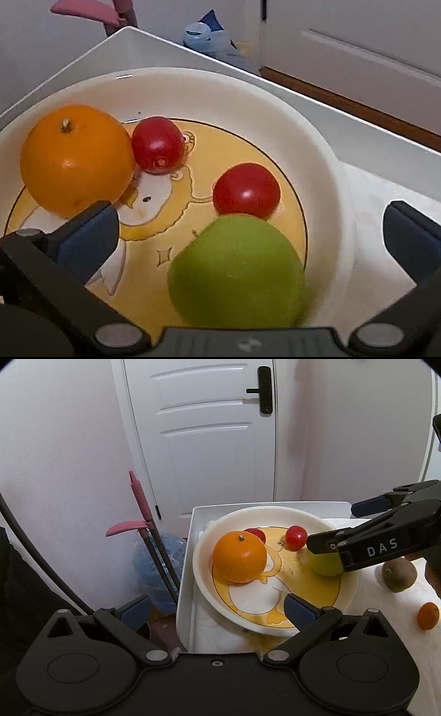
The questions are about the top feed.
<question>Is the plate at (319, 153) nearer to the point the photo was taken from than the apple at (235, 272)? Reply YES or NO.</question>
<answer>NO.</answer>
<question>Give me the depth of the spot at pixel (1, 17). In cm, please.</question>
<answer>Looks like 66.1 centimetres.</answer>
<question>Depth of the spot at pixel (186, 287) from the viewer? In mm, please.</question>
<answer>That's 161 millimetres.</answer>
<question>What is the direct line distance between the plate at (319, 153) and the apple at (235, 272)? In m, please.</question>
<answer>Estimated: 0.093 metres.</answer>
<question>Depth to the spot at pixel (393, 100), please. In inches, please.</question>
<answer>It's roughly 49.1 inches from the lens.</answer>
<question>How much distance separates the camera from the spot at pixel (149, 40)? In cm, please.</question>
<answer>28.5 centimetres from the camera.</answer>
